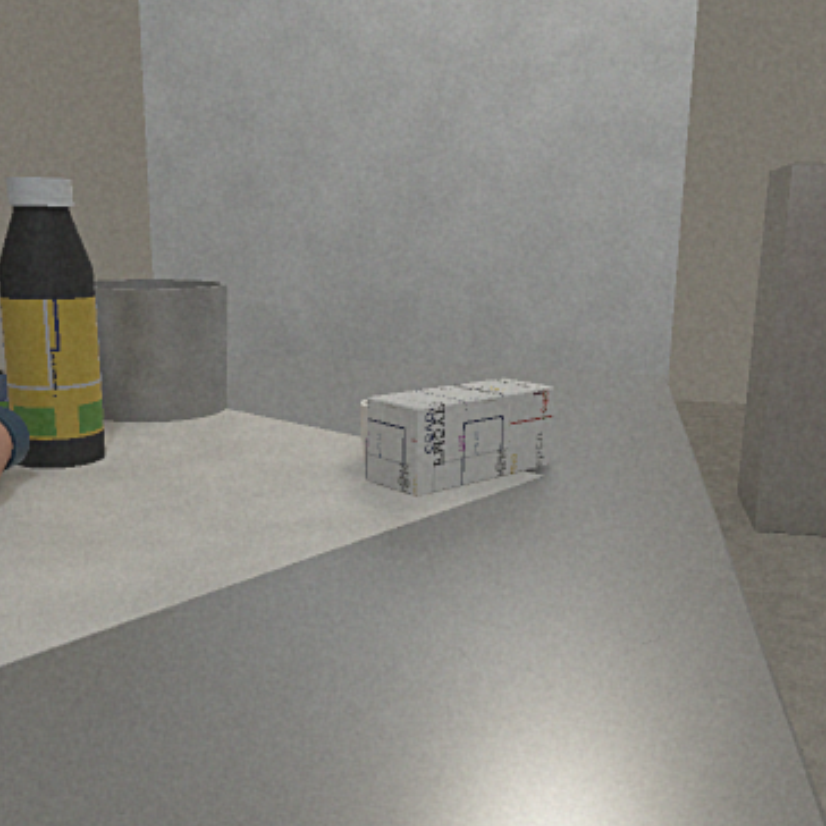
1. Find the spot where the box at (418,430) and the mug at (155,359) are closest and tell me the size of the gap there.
18.2 cm
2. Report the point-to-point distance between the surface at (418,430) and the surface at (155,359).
22.3 cm
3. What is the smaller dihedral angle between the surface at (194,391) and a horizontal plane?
88°
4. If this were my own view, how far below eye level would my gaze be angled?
11°
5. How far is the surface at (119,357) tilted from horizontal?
88°
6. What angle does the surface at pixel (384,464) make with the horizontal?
90°
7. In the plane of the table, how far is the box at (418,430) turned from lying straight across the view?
42°
